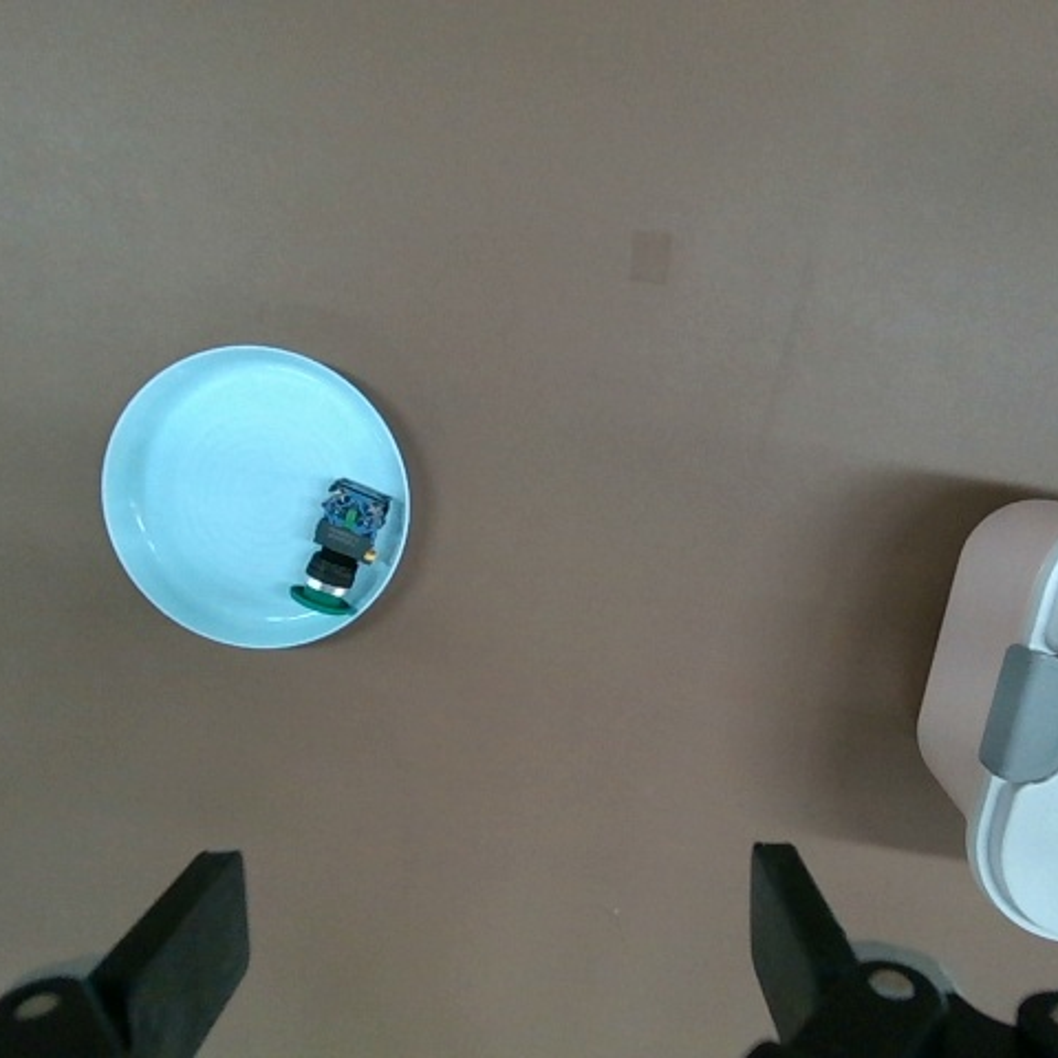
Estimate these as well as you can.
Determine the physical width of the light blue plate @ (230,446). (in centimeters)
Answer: 18.4 cm
